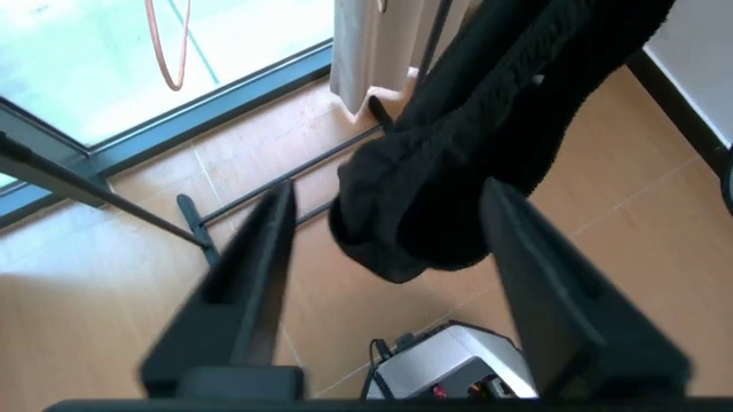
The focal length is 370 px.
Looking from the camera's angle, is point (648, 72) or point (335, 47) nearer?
point (335, 47)

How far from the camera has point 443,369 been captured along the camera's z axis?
0.928 metres

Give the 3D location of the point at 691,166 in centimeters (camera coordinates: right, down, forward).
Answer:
(126.1, -15.1, 142.0)

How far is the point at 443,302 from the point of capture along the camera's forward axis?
48.38 inches

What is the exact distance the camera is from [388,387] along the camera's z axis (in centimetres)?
90.7

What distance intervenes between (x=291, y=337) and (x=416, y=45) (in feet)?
3.234

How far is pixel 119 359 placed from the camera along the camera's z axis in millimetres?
1120

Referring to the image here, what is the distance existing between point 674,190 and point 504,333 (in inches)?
34.26

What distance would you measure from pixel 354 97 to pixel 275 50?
365 millimetres

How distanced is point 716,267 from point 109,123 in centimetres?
212.4

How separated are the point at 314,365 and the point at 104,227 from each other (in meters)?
0.824

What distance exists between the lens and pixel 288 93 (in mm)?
1398

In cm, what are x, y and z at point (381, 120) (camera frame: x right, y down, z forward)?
(6.9, -31.3, 137.6)

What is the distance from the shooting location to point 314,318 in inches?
46.93

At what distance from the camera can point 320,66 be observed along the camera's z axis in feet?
4.537

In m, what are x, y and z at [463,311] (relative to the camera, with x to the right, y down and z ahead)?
(0.328, 0.348, 1.224)

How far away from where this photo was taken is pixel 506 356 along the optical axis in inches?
37.04

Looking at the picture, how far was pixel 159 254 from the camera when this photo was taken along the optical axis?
1.213 m

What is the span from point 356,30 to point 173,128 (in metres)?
0.744
